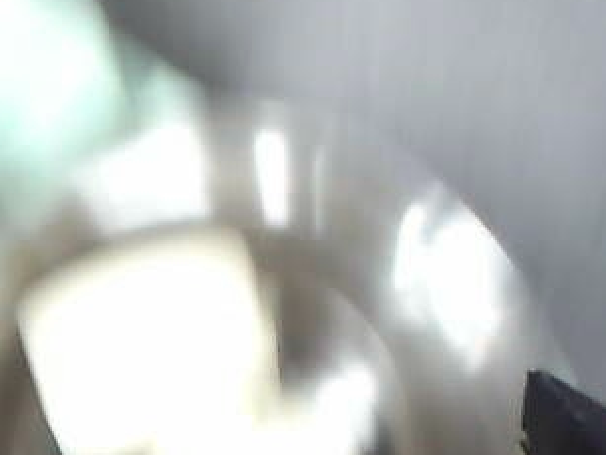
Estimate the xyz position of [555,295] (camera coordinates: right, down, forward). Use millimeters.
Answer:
(100, 27, 366)

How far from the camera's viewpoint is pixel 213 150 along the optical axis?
21.5 centimetres

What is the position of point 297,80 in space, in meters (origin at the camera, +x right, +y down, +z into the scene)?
(-0.003, -0.063, 0.381)

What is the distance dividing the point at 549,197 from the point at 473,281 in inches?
6.82

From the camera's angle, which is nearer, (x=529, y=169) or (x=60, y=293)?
(x=60, y=293)

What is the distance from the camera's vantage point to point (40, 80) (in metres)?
0.268

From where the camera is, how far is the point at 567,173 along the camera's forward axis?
1.248ft

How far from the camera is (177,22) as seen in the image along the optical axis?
38.3 cm

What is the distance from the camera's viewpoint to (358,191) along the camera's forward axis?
0.213 meters

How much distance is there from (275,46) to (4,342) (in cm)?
20.6

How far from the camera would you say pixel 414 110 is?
0.382 metres

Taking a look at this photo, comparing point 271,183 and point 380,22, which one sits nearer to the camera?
point 271,183

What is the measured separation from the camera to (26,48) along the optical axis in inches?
10.61

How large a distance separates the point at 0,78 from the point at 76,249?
0.260 feet

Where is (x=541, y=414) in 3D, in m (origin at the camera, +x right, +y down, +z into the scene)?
(0.030, 0.023, 0.116)

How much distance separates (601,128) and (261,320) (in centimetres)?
22.1

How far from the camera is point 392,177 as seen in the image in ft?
0.699

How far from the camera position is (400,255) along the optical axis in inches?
8.69

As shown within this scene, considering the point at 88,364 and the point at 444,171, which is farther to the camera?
the point at 444,171

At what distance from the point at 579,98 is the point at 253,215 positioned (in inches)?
8.51

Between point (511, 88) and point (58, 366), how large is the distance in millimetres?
244
